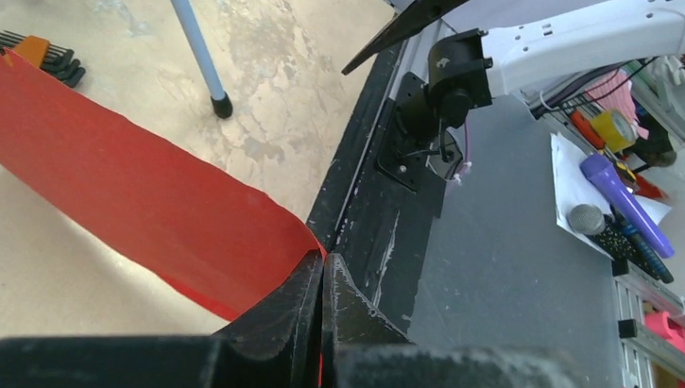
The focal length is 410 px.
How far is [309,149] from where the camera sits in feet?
1.556

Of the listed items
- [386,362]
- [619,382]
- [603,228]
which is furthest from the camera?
[603,228]

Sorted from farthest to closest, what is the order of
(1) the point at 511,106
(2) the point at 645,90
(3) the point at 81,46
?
(2) the point at 645,90 > (1) the point at 511,106 > (3) the point at 81,46

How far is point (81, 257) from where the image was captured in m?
0.314

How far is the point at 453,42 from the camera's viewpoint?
1.543 feet

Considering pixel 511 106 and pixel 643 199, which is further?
pixel 643 199

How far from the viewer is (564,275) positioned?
628mm

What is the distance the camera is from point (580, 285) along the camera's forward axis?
0.640 metres

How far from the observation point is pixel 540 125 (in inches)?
30.75

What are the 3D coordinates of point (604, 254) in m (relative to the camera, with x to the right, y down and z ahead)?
(0.463, 0.107, 0.713)

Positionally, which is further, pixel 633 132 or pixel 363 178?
pixel 633 132

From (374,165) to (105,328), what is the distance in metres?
0.330

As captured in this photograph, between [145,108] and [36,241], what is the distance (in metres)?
0.151

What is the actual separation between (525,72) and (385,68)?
0.228 metres

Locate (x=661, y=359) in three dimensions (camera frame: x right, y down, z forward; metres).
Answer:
(0.513, 0.265, 0.645)

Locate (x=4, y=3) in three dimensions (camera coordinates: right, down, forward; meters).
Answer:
(-0.299, -0.169, 0.358)

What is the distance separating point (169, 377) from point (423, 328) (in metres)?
0.450

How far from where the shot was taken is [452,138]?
0.608m

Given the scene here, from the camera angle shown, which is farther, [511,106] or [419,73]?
[511,106]

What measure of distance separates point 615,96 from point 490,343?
0.859 metres

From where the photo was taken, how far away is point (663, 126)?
1.205 metres

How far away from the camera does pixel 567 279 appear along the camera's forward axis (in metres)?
0.627

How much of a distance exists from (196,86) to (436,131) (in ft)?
0.980
